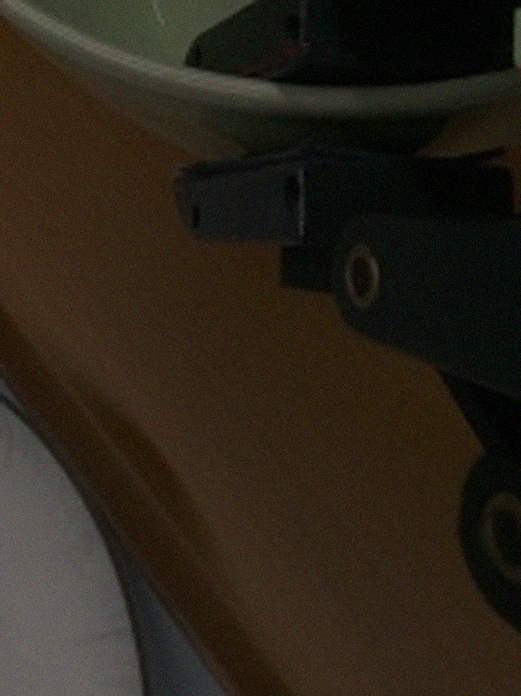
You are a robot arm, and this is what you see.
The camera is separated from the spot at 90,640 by 197 mm.
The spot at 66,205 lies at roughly 222 mm from the camera.
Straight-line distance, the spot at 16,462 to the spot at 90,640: 47 mm.
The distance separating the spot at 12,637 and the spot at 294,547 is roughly 76 mm.
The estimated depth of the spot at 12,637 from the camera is 205 mm.
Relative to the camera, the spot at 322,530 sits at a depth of 193 mm.
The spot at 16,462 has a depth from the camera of 205 mm.
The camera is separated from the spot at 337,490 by 194 mm.
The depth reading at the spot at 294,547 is 194 mm.
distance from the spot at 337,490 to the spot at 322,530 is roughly 10 mm
